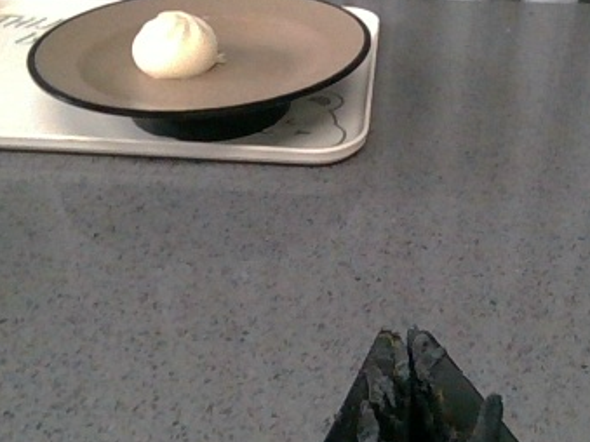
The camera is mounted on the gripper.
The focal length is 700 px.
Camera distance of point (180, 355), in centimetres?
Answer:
30.1 centimetres
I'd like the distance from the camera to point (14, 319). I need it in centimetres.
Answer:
32.4 centimetres
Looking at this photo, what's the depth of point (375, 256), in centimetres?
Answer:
35.3 centimetres
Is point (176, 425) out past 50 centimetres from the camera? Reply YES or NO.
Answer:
NO
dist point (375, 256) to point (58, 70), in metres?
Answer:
0.238 metres
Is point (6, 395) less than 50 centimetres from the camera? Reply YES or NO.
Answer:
YES
